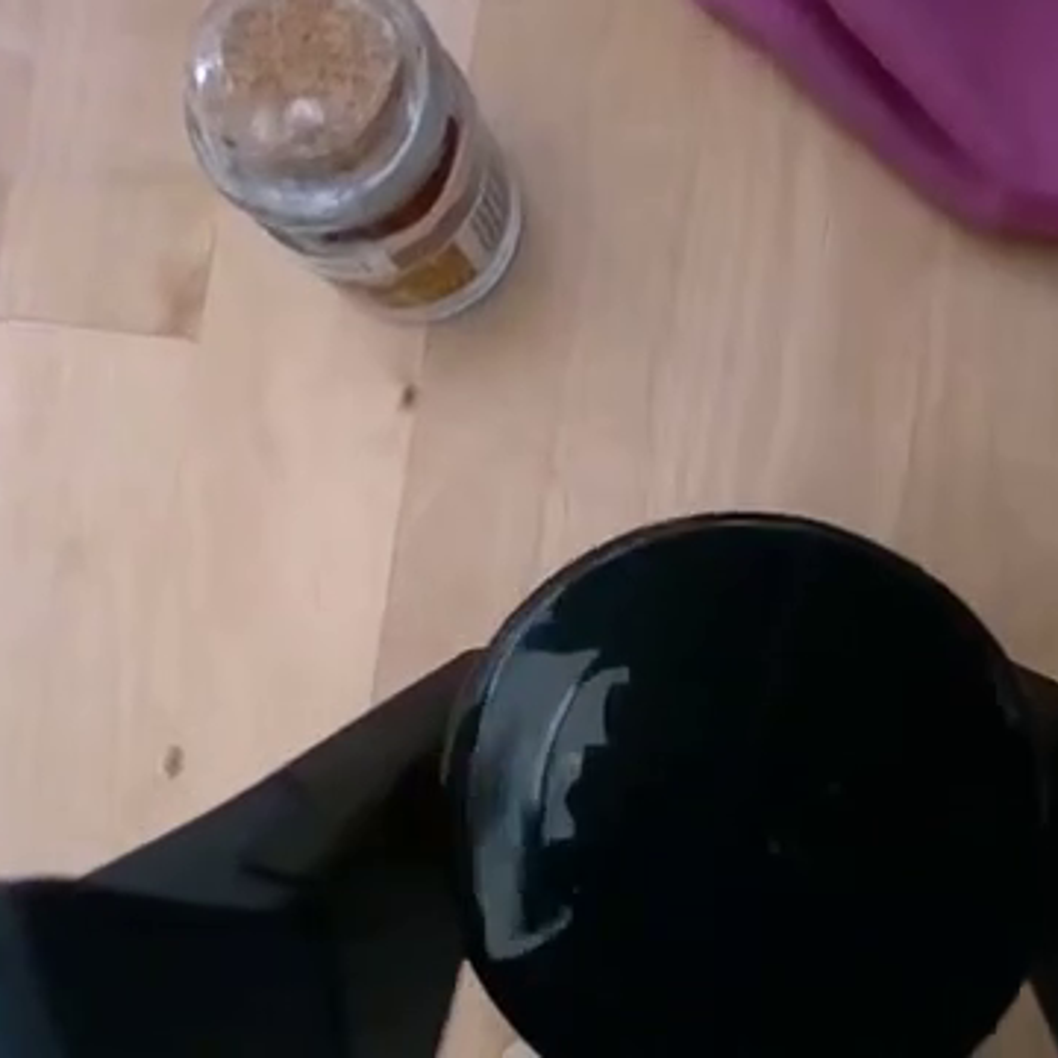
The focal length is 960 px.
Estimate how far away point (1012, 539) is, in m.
0.174
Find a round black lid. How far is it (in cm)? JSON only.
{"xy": [742, 765], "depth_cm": 7.6}
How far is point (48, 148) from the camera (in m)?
0.194
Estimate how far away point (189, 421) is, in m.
0.188
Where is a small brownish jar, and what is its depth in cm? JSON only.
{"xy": [348, 151], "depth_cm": 12.9}
